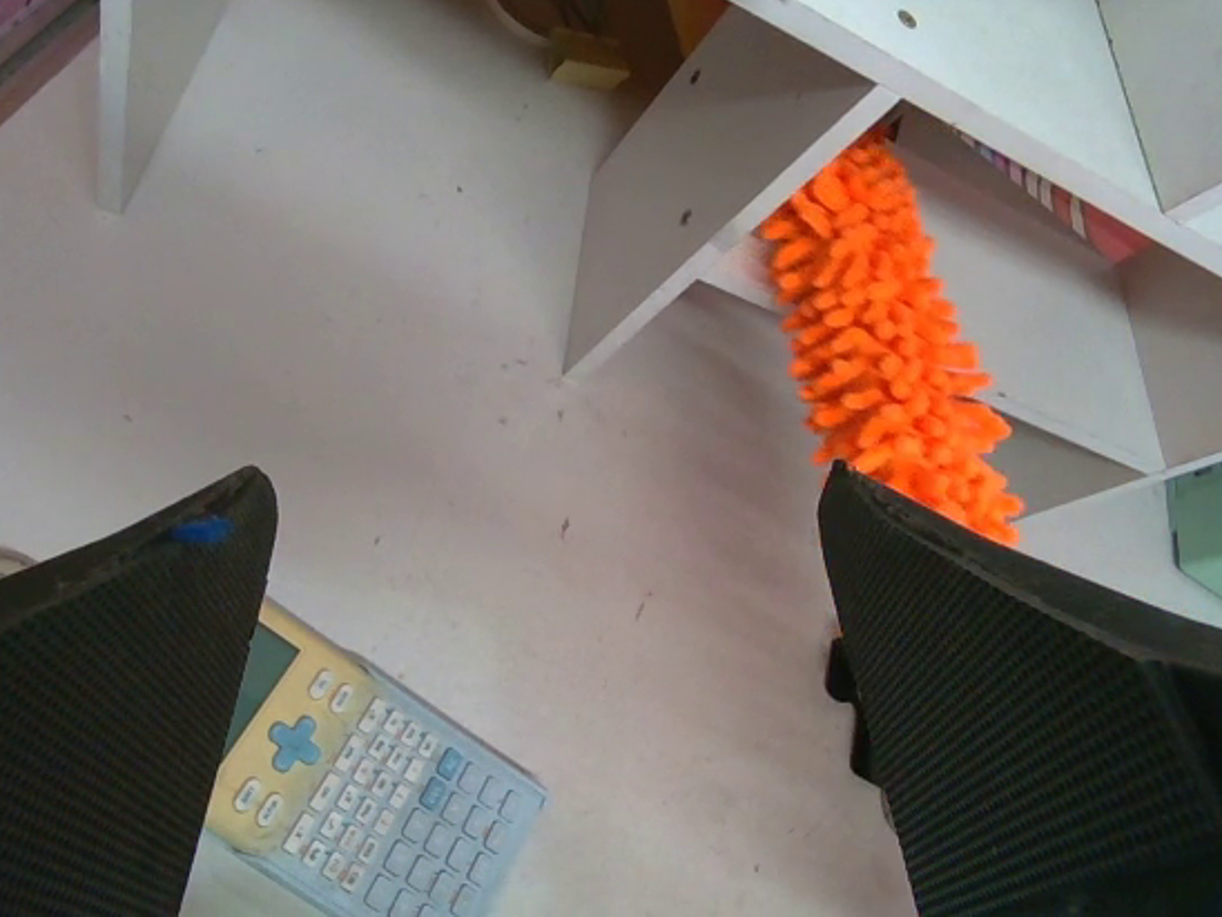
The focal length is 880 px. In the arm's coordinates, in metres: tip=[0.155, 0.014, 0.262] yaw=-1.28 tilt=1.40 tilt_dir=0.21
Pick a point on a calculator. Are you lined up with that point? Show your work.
Calculator: pixel (355, 795)
Where the gripper would land, going straight down: (280, 694)
Error right in the image: about 0.033 m
Error up in the image: about -0.035 m
Image right, in the arm's axes = (cos(yaw), sin(yaw)) = (cos(-1.28), sin(-1.28)) = (0.287, -0.958)
Image up, in the arm's axes = (-sin(yaw), cos(yaw)) = (0.958, 0.287)
Move = error right * image right + error up * image up = 0.033 * (0.287, -0.958) + (-0.035) * (0.958, 0.287) = (-0.024, -0.042) m
Target = tip + move = (0.155, 0.014) + (-0.024, -0.042) = (0.131, -0.028) m
Distance to move = sqrt((-0.024)^2 + (-0.042)^2) = 0.048 m
Lined up (within 0.02 m)? 0.048 >= 0.02, so no
